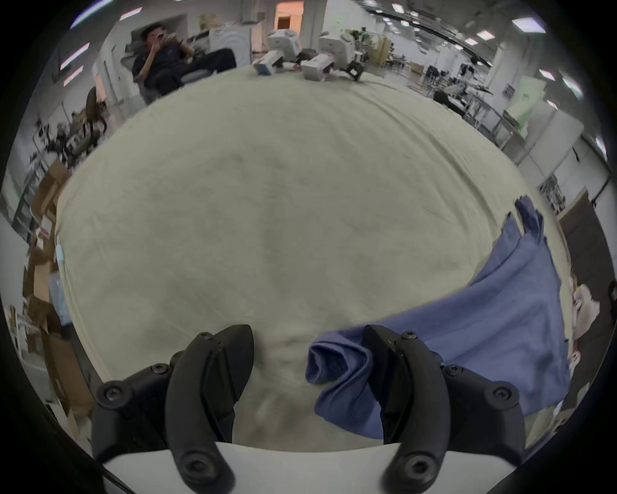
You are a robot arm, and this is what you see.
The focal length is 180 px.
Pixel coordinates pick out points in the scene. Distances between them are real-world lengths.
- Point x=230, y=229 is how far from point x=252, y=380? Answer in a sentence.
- Measured point to point, point x=252, y=380 and point x=230, y=229 are 108 millimeters apart.
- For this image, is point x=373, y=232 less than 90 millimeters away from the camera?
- No.
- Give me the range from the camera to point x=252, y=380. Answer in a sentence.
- The distance from the camera to point x=252, y=380 comes out to 89 millimeters.
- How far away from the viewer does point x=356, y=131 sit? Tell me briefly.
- Point x=356, y=131 lies at roughly 218 millimeters from the camera.
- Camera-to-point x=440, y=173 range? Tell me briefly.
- Point x=440, y=173 sits 199 millimeters from the camera.
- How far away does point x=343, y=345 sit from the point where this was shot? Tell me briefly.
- Judging by eye, point x=343, y=345 is 98 millimeters from the camera.
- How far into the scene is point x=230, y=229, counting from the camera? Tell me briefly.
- The z-distance from the camera to point x=230, y=229 is 132 millimeters.
